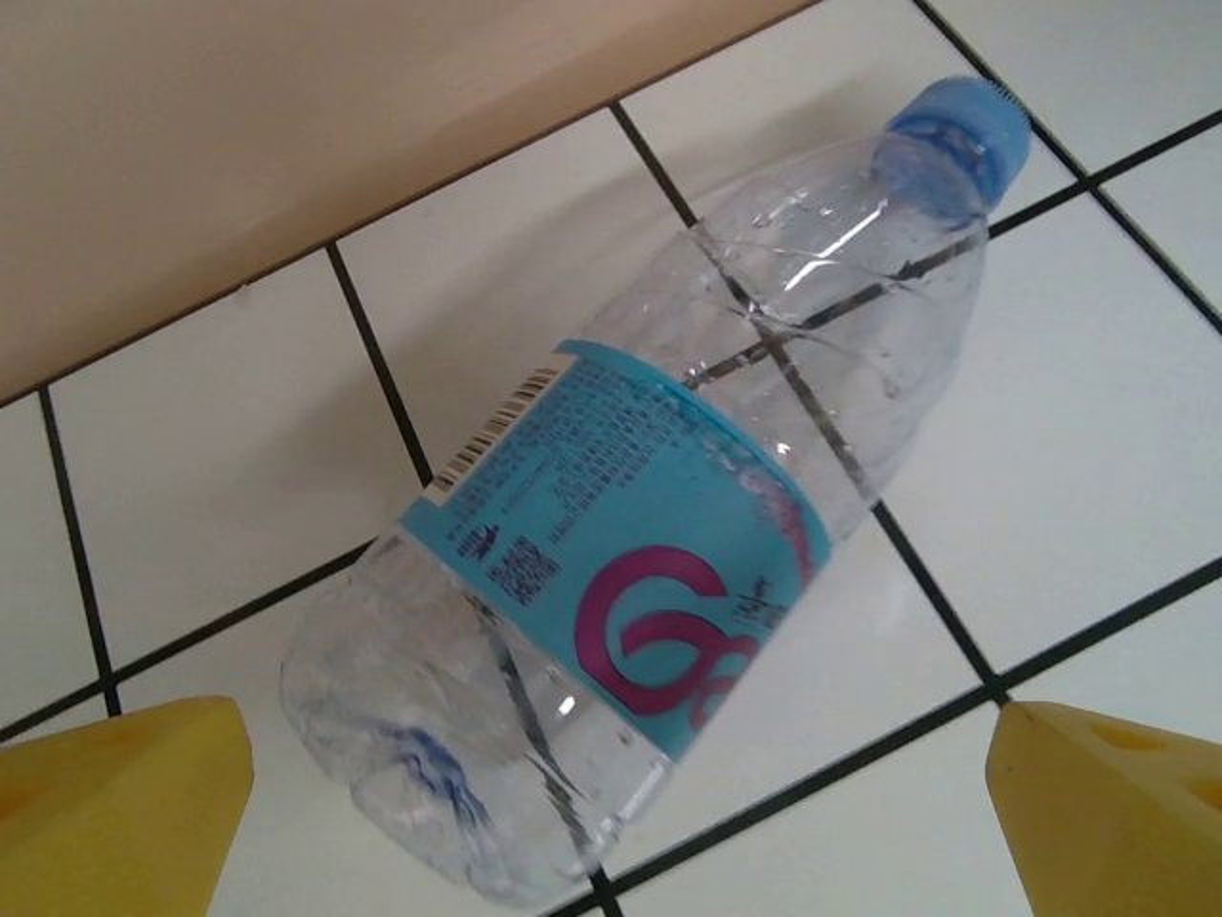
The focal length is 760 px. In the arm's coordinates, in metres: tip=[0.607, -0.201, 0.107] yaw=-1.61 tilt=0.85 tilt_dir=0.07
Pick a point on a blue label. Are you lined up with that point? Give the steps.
Blue label: at (608, 511)
Going straight down, the gripper lands at: (636, 742)
Offset right in the picture ≈ -0.003 m
Offset up in the picture ≈ 0.034 m
Picture right, in the arm's axes = (cos(yaw), sin(yaw)) = (cos(-1.61), sin(-1.61)) = (-0.039, -0.999)
Picture up, in the arm's axes = (-sin(yaw), cos(yaw)) = (0.999, -0.039)
Move = offset right × picture right + offset up × picture up = -0.003 × (-0.039, -0.999) + 0.034 × (0.999, -0.039) = (0.034, 0.002) m
New position = tip + move = (0.607, -0.201) + (0.034, 0.002) = (0.641, -0.199) m
Length of the move = √(0.034² + 0.002²) = 0.034 m
Lined up (within 0.02 m)? 0.034 ≥ 0.02, so no
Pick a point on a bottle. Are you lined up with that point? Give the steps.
Bottle: at (510, 669)
Going straight down, the gripper lands at: (636, 742)
Offset right in the picture ≈ -0.018 m
Offset up in the picture ≈ 0.010 m
Picture right, in the arm's axes = (cos(yaw), sin(yaw)) = (cos(-1.61), sin(-1.61)) = (-0.039, -0.999)
Picture up, in the arm's axes = (-sin(yaw), cos(yaw)) = (0.999, -0.039)
Move = offset right × picture right + offset up × picture up = -0.018 × (-0.039, -0.999) + 0.010 × (0.999, -0.039) = (0.011, 0.018) m
New position = tip + move = (0.607, -0.201) + (0.011, 0.018) = (0.618, -0.183) m
Length of the move = √(0.011² + 0.018²) = 0.021 m
Lined up (within 0.02 m)? 0.021 ≥ 0.02, so no
